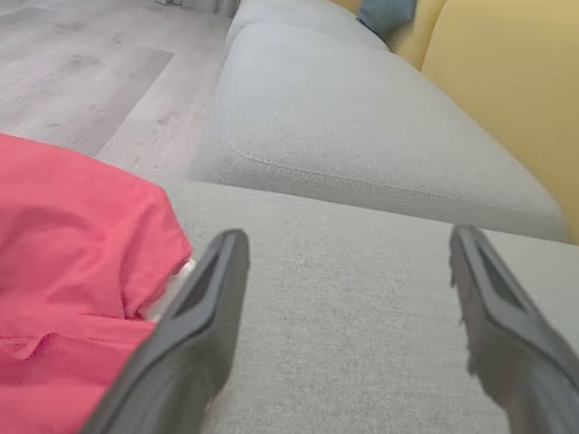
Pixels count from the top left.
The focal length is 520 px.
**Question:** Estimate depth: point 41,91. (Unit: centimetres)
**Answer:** The camera is 164 centimetres from point 41,91.

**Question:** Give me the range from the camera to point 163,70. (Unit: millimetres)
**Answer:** 2127 millimetres.

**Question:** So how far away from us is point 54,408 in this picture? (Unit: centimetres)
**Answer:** Estimated at 23 centimetres.

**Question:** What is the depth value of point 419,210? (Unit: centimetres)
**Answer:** Its depth is about 70 centimetres.

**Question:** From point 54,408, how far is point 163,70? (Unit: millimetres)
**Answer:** About 2058 millimetres, straight-line.

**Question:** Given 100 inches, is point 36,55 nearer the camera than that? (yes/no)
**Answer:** Yes

